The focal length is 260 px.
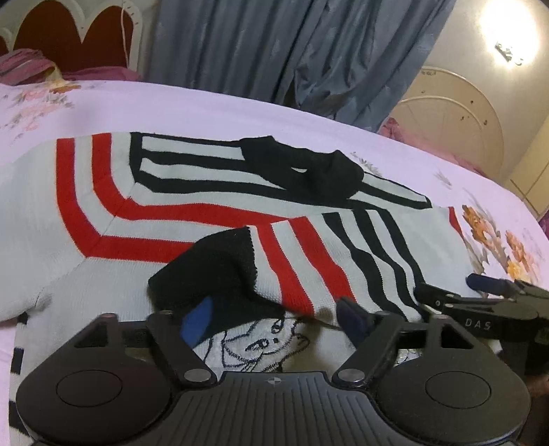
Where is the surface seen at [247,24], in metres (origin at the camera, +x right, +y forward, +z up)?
(-0.139, 1.070, 1.038)

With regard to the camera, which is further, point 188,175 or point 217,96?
point 217,96

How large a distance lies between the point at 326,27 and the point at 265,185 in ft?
4.353

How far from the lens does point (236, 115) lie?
35.3 cm

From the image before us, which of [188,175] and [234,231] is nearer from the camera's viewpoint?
[234,231]

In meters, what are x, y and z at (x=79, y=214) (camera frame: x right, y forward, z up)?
(-0.149, 0.161, 0.009)

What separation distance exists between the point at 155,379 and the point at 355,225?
22.4 cm

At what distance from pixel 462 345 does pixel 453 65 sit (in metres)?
2.010

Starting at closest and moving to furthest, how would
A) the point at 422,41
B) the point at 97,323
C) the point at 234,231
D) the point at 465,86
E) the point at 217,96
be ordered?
the point at 97,323 → the point at 234,231 → the point at 217,96 → the point at 422,41 → the point at 465,86

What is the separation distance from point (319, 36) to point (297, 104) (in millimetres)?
422

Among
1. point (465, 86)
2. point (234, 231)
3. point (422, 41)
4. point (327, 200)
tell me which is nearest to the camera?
point (234, 231)

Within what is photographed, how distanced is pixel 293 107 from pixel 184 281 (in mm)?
1429

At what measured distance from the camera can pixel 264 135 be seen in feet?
1.077

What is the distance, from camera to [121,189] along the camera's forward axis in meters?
0.192

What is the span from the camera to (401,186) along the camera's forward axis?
34.7 centimetres

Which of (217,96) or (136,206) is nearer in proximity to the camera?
(136,206)

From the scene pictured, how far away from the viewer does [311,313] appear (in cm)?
16.1

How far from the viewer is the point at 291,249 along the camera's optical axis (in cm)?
19.0

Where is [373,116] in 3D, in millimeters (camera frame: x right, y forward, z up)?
(565, 1344, 620)

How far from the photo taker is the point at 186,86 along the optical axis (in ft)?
4.171

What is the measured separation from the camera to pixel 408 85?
121.3cm

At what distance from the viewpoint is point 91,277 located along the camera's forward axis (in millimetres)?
135

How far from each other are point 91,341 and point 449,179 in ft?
2.016
